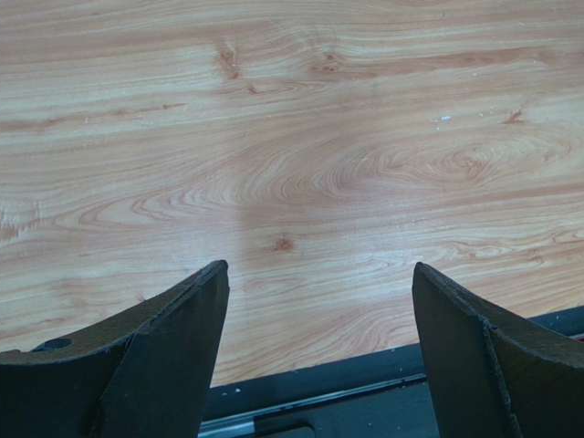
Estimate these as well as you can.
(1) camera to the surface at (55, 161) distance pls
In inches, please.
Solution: 13.5 inches
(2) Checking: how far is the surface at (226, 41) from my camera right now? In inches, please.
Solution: 14.0 inches
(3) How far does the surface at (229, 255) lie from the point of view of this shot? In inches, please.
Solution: 14.0 inches
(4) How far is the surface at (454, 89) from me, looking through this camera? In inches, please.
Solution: 14.7 inches
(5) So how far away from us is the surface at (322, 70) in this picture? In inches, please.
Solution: 14.3 inches
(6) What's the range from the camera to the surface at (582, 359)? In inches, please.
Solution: 2.3 inches
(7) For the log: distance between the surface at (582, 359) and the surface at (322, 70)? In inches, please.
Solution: 13.5 inches
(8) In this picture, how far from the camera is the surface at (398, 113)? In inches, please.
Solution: 14.5 inches
